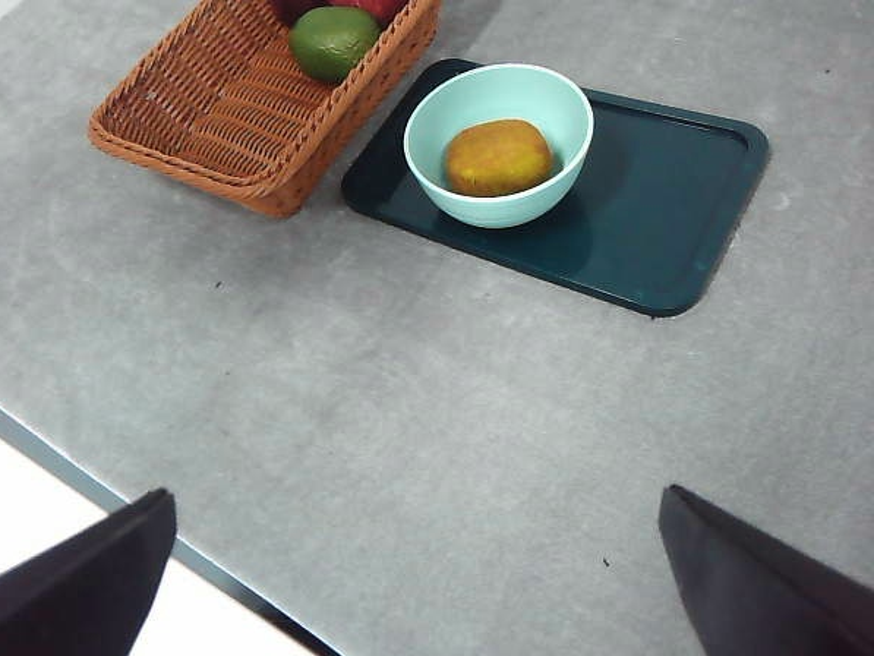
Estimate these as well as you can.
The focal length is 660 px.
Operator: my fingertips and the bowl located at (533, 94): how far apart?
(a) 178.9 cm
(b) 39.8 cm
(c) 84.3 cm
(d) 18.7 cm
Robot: (b) 39.8 cm
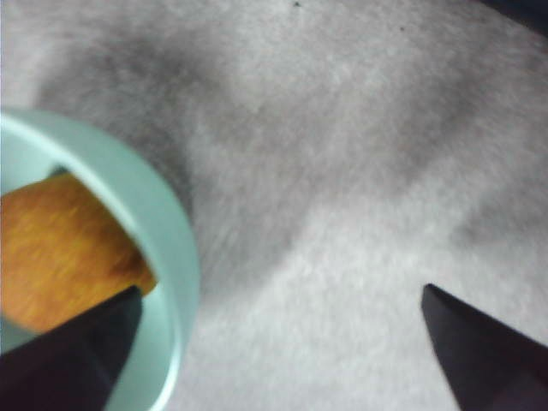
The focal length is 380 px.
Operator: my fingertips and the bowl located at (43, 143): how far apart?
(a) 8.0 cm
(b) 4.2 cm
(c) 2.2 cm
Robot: (a) 8.0 cm
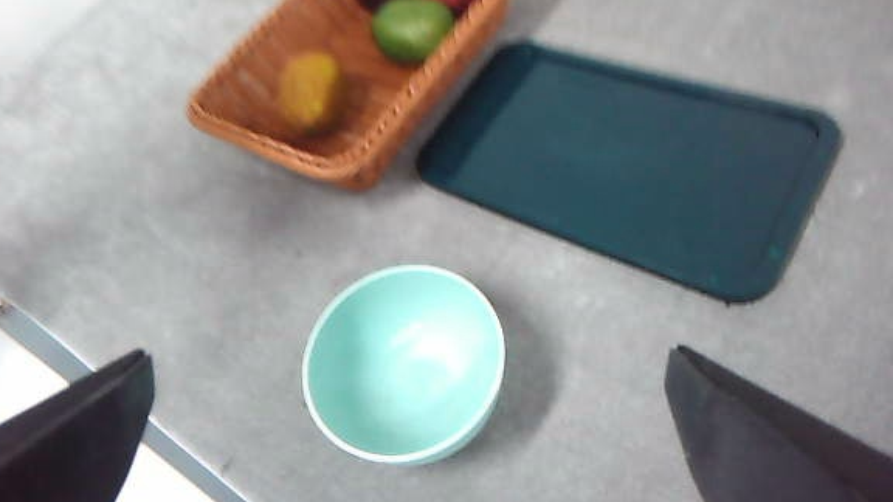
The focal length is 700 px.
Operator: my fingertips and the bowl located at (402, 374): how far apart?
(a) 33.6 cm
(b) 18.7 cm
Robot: (a) 33.6 cm
